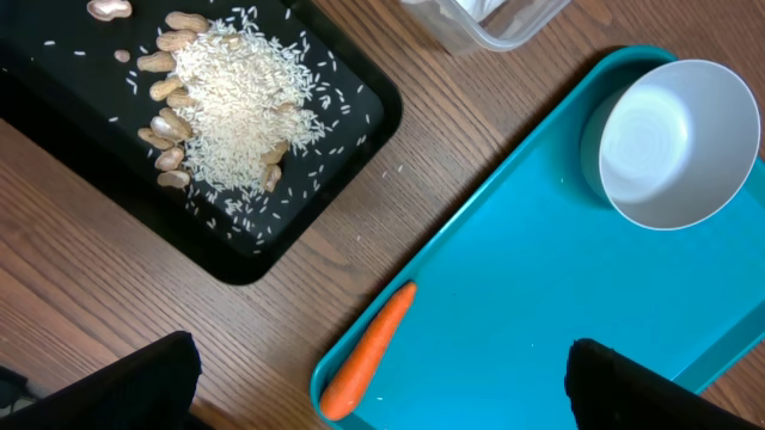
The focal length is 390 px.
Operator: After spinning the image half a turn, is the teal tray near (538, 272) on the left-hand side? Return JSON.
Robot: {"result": "yes"}
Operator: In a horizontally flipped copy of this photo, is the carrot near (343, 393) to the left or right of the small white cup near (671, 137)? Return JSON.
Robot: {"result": "right"}
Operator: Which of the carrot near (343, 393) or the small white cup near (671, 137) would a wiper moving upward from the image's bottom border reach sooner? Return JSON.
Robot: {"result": "the carrot"}
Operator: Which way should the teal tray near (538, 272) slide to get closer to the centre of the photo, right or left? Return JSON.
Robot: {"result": "left"}
